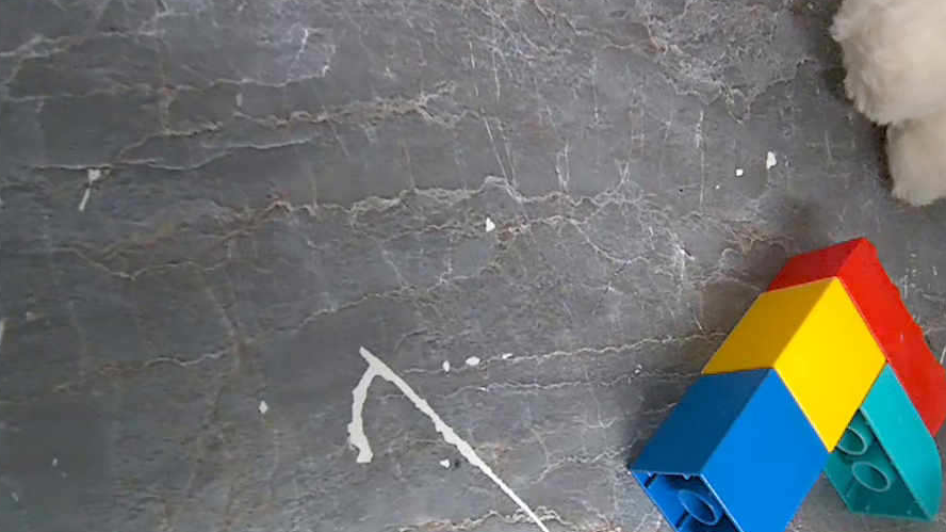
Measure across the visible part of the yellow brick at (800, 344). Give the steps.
Physical size ≈ 4.2 cm
Opposite edges: (747, 311), (869, 388)
Size in pixels = sqrt((869 - 747)^2 + (388 - 311)^2) = 144 px
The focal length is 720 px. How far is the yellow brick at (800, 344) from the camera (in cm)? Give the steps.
Distance = focal length * physical size / size in pixels = 720 * 4.2 / 144 = 21.0 cm
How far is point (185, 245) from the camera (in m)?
0.154
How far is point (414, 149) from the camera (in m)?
0.183
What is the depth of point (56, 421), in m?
0.140
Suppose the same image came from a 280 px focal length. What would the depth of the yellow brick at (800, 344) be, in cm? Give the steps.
Distance = focal length * physical size / size in pixels = 280 * 4.2 / 144 = 8.2 cm
